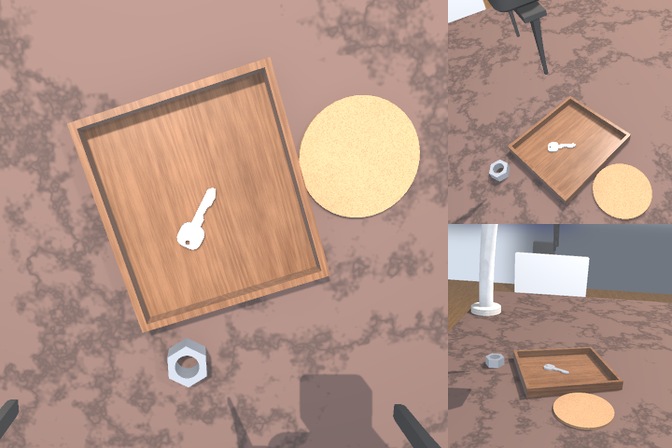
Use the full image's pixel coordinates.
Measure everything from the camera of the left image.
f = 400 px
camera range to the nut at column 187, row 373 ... 34.1 cm.
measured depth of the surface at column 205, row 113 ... 31.3 cm.
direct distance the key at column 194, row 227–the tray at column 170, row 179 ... 4.3 cm.
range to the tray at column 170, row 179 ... 32.0 cm.
